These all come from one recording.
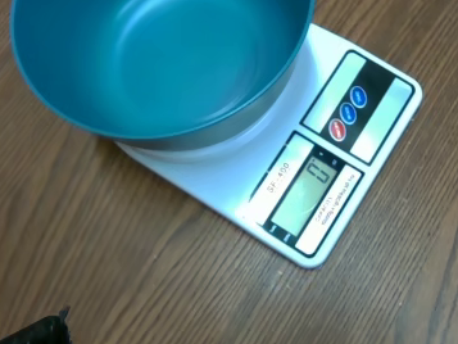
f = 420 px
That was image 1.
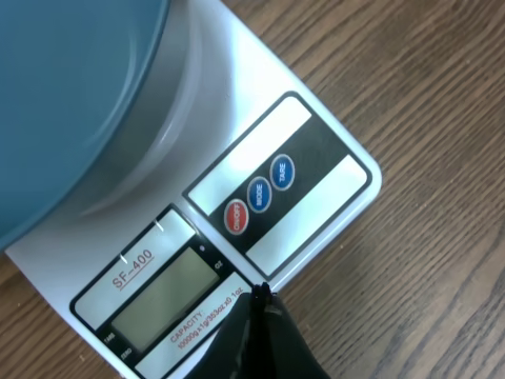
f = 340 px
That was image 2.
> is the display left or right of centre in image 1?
right
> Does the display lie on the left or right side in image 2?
left
